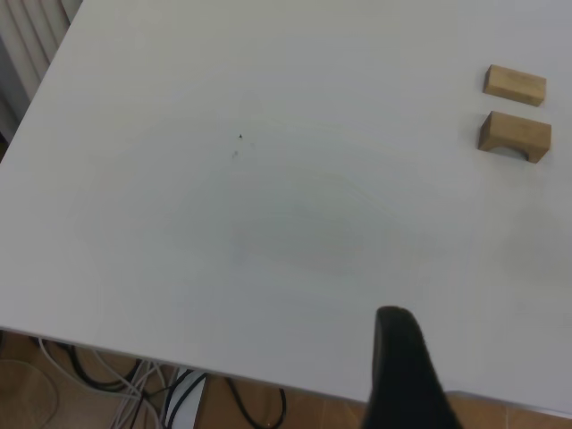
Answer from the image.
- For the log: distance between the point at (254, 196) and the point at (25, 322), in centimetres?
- Around 22.6 cm, point to point.
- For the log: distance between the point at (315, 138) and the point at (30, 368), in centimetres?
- Around 101.1 cm, point to point.
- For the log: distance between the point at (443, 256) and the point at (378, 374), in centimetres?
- Around 43.9 cm, point to point.
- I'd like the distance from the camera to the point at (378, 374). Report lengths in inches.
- Approximately 3.7 in.
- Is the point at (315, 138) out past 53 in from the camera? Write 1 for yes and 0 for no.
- 0
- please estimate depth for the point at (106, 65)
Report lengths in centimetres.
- The camera is 58.9 cm from the point at (106, 65).
